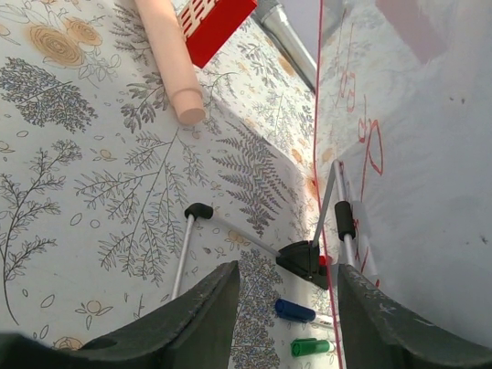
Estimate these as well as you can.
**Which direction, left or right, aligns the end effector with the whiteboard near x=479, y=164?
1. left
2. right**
2.

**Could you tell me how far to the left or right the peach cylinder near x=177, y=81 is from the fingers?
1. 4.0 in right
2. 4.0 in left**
2.

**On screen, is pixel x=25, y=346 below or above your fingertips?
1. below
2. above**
1.

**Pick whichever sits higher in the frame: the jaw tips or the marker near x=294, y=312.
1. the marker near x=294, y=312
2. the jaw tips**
2.

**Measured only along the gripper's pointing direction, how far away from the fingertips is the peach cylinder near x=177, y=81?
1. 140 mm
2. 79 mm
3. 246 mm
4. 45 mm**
3.

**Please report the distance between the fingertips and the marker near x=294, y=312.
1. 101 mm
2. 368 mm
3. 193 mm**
3.

